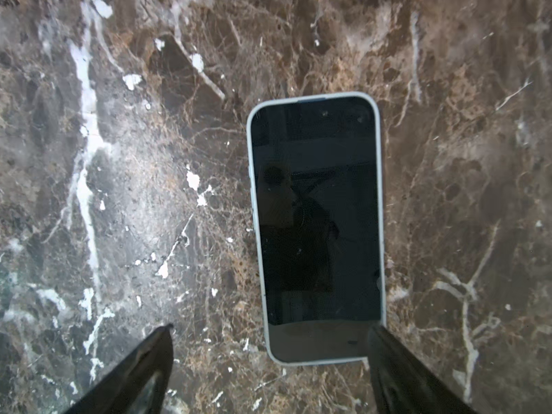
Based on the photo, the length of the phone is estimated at 16 centimetres.
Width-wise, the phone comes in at 8 centimetres.
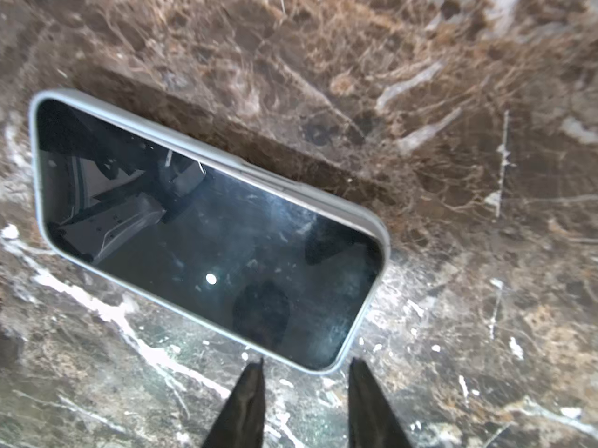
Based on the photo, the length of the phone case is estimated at 15 centimetres.
